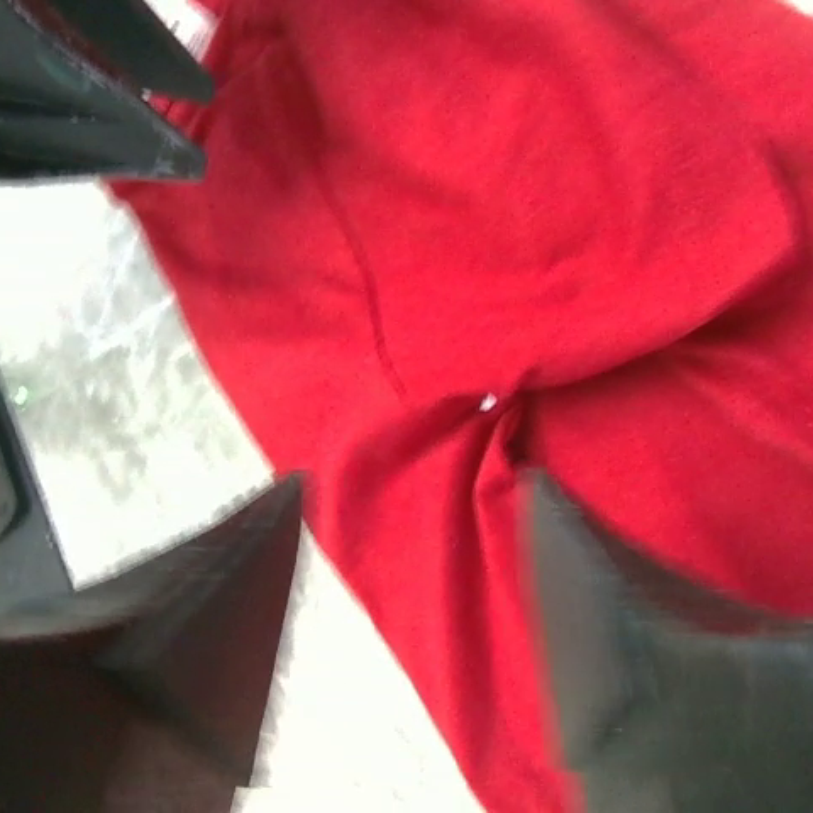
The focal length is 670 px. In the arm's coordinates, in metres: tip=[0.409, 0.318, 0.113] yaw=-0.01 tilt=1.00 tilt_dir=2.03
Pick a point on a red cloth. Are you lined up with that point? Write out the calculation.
Red cloth: at (668, 224)
Where the gripper would land if lowered vertically: (579, 451)
Offset right in the picture ≈ 0.032 m
Offset up in the picture ≈ 0.068 m
Picture right, in the arm's axes = (cos(yaw), sin(yaw)) = (cos(-0.01), sin(-0.01)) = (1.000, -0.010)
Picture up, in the arm's axes = (-sin(yaw), cos(yaw)) = (0.010, 1.000)
Move = offset right × picture right + offset up × picture up = 0.032 × (1.000, -0.010) + 0.068 × (0.010, 1.000) = (0.033, 0.068) m
Target = tip + move = (0.409, 0.318) + (0.033, 0.068) = (0.442, 0.386) m
Length of the move = √(0.033² + 0.068²) = 0.076 m
Lined up (within 0.02 m)? 0.076 ≥ 0.02, so no
